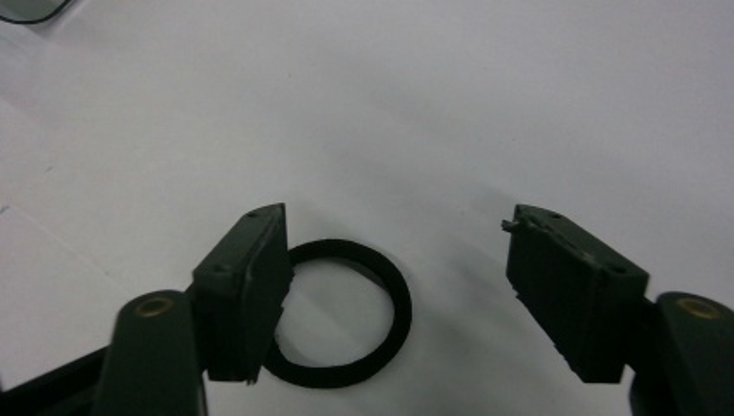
**Let me know the depth of pixel (300,321).**
about 11.6 cm

**Does the gap between the lens and pixel (347,357) exceed 18 cm? Write 1 for yes and 0 for no.**
0

**Pixel (300,321) from pixel (428,340), distance?**
about 4.0 cm

**Measure the straight-line distance from pixel (726,181) to pixel (184,153).**
about 18.5 cm

**quick q: pixel (428,340) under 7.7 cm from the cam? Write 1 for yes and 0 for no.**
0

**Can you tell how far pixel (184,153) is from the camera?**
about 12.9 cm

